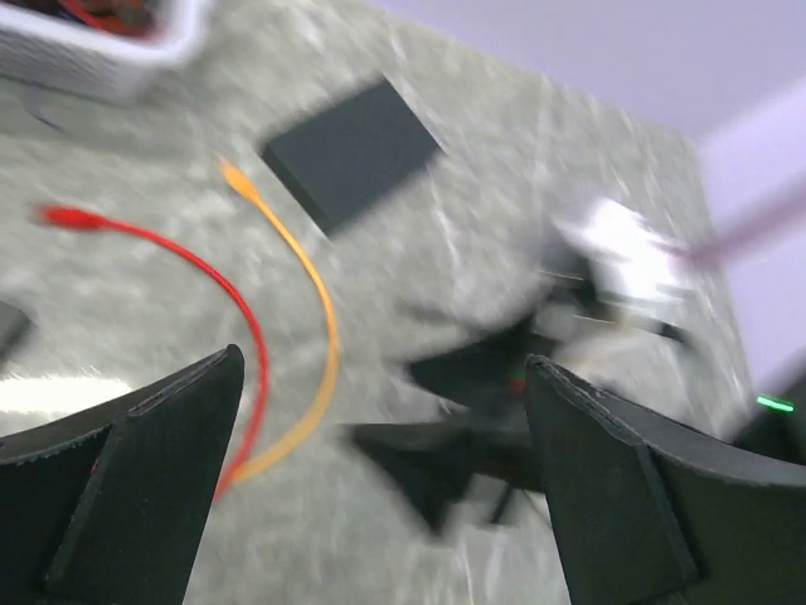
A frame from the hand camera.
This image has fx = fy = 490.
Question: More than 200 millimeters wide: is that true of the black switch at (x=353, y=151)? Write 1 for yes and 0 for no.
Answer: 0

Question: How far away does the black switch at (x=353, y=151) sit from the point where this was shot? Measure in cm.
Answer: Roughly 44.8 centimeters.

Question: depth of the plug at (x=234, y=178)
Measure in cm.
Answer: Roughly 41.2 centimeters.

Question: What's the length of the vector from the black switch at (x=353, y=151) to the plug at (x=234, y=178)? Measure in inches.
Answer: Roughly 4.2 inches.

